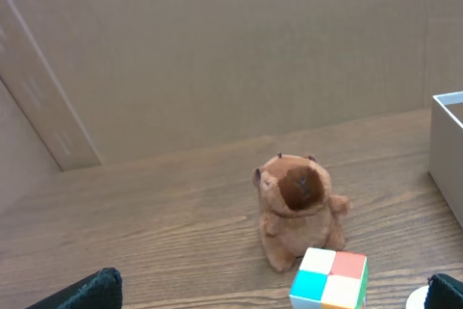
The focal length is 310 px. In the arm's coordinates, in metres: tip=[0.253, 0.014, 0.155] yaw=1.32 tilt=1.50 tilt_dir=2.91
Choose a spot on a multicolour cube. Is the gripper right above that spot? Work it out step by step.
Multicolour cube: at (329, 285)
Where the gripper would land: below the image
Error right in the image ≈ 0.019 m
Error up in the image ≈ 0.093 m
Image right, in the arm's axes = (cos(yaw), sin(yaw)) = (cos(1.32), sin(1.32)) = (0.248, 0.969)
Image up, in the arm's axes = (-sin(yaw), cos(yaw)) = (-0.969, 0.248)
Move = error right × image right + error up × image up = 0.019 × (0.248, 0.969) + 0.093 × (-0.969, 0.248) = (-0.085, 0.041) m
New position = tip + move = (0.253, 0.014) + (-0.085, 0.041) = (0.168, 0.055) m
Distance to move = √((-0.085)² + 0.041²) = 0.094 m
Lined up (within 0.02 m)? 0.094 ≥ 0.02, so no
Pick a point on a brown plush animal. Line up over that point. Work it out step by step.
Brown plush animal: at (301, 211)
Where the gripper would land: below the image
Error right in the image ≈ 0.006 m
Error up in the image ≈ 0.158 m
Image right, in the arm's axes = (cos(yaw), sin(yaw)) = (cos(1.32), sin(1.32)) = (0.248, 0.969)
Image up, in the arm's axes = (-sin(yaw), cos(yaw)) = (-0.969, 0.248)
Move = error right × image right + error up × image up = 0.006 × (0.248, 0.969) + 0.158 × (-0.969, 0.248) = (-0.152, 0.045) m
New position = tip + move = (0.253, 0.014) + (-0.152, 0.045) = (0.101, 0.059) m
Distance to move = √((-0.152)² + 0.045²) = 0.159 m
Lined up before the move (within 0.02 m)? 0.159 ≥ 0.02, so no
